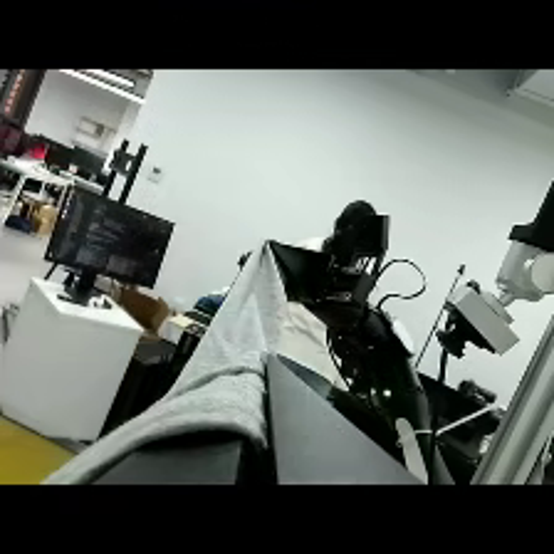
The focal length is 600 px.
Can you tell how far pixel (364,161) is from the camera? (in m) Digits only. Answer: 4.51
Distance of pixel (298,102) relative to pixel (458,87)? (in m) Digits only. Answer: 1.23
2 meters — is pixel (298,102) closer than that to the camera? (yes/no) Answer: no
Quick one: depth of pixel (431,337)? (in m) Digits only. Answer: 4.51
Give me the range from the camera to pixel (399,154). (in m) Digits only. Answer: 4.51
